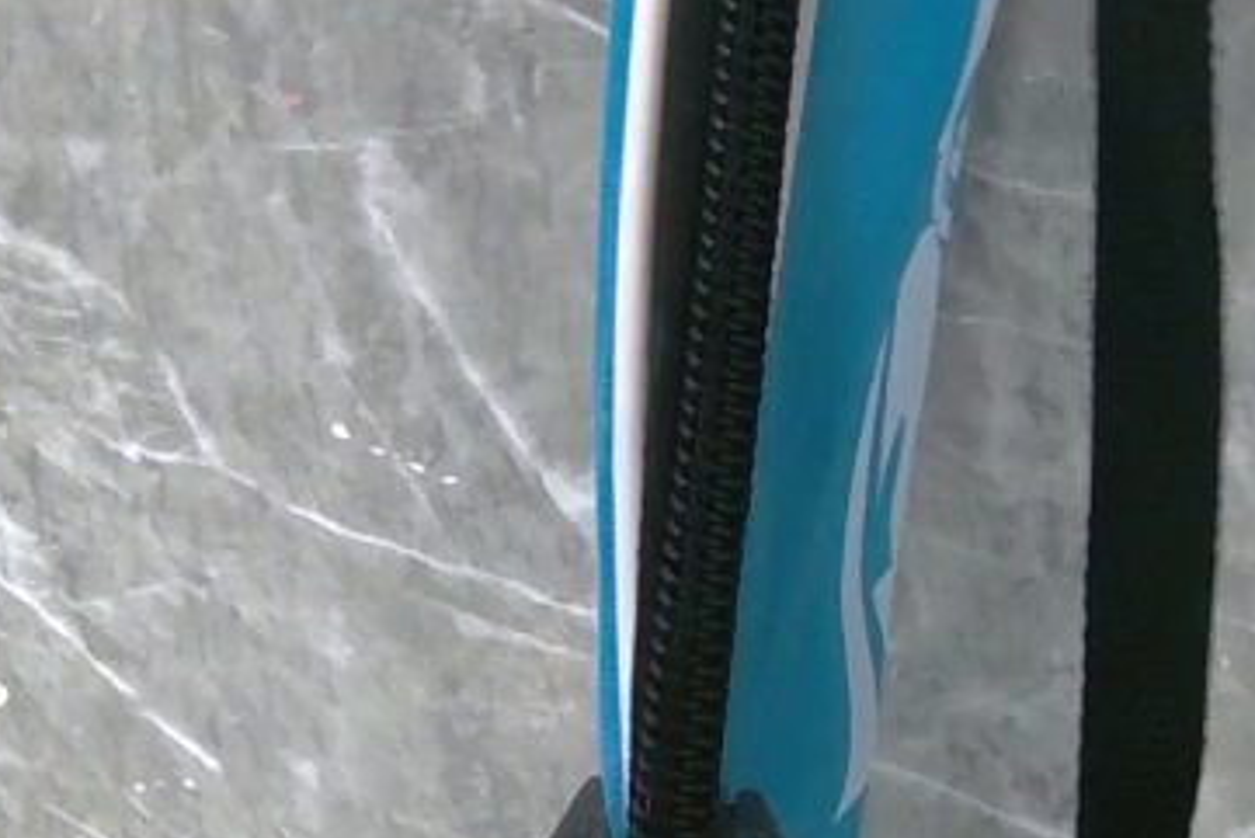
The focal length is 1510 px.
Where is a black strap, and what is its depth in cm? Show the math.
Location: (1152, 485)
Edge pixels: (1093, 457), (1218, 461)
Size in the image = √((1218 − 1093)² + (461 − 457)²) = 125 px
Actual size ≈ 2.6 cm
Depth = focal length × actual size / size in the image = 1510 × 2.6 / 125 = 31.4 cm
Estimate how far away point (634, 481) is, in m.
0.11
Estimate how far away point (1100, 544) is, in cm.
32.8
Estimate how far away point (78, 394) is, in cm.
37.2
